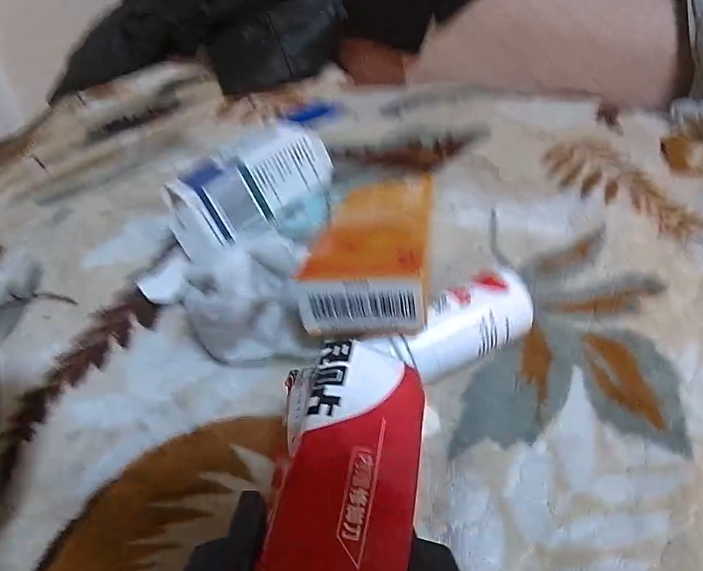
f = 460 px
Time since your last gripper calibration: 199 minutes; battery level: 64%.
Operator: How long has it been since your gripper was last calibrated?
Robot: It has been 199 minutes.
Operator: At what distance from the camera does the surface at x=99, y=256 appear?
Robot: Around 25.7 centimetres.
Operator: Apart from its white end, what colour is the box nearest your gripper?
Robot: It is red.
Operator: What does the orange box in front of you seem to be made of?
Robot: It seems to be made of thin cardboard.
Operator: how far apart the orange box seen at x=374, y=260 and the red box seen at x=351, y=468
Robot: I'd say 8.9 centimetres.
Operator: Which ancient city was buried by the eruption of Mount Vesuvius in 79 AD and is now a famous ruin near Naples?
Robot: Pompeii
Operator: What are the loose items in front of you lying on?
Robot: A leaf-patterned cloth
